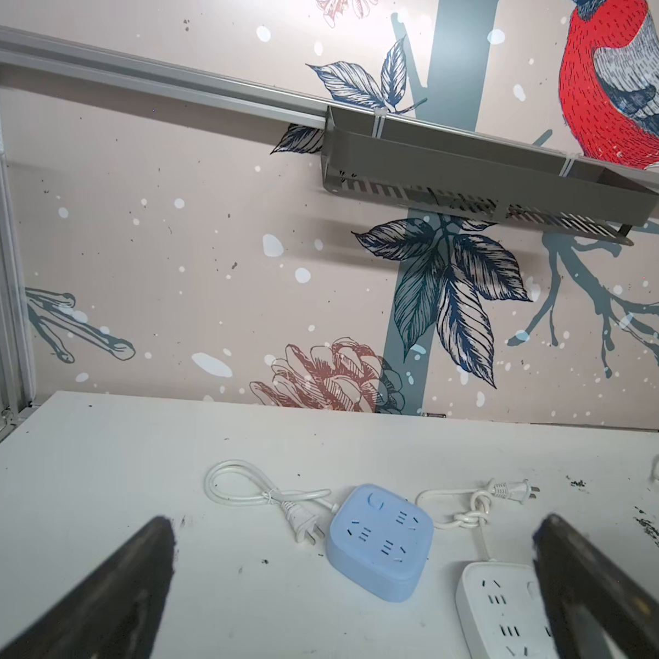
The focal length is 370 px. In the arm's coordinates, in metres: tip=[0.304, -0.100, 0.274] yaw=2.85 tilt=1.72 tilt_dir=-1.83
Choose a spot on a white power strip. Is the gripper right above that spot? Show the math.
White power strip: pixel (496, 598)
Where the gripper would land: below the image
Gap right in the image ≈ 0.174 m
Gap up in the image ≈ 0.173 m
Image right, in the arm's axes = (cos(yaw), sin(yaw)) = (cos(2.85), sin(2.85)) = (-0.958, 0.287)
Image up, in the arm's axes = (-sin(yaw), cos(yaw)) = (-0.287, -0.958)
Move = gap right × image right + gap up × image up = 0.174 × (-0.958, 0.287) + 0.173 × (-0.287, -0.958) = (-0.216, -0.116) m
New position = tip + move = (0.304, -0.100) + (-0.216, -0.116) = (0.088, -0.216) m
Length of the move = √((-0.216)² + (-0.116)²) = 0.245 m
Lined up (within 0.02 m)? 0.245 ≥ 0.02, so no
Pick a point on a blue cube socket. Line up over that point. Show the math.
Blue cube socket: pixel (379, 541)
Where the gripper would land: below the image
Gap right in the image ≈ 0.068 m
Gap up in the image ≈ 0.216 m
Image right, in the arm's axes = (cos(yaw), sin(yaw)) = (cos(2.85), sin(2.85)) = (-0.958, 0.287)
Image up, in the arm's axes = (-sin(yaw), cos(yaw)) = (-0.287, -0.958)
Move = gap right × image right + gap up × image up = 0.068 × (-0.958, 0.287) + 0.216 × (-0.287, -0.958) = (-0.127, -0.187) m
New position = tip + move = (0.304, -0.100) + (-0.127, -0.187) = (0.177, -0.287) m
Length of the move = √((-0.127)² + (-0.187)²) = 0.226 m
Already lined up (within 0.02 m)? 0.226 ≥ 0.02, so no
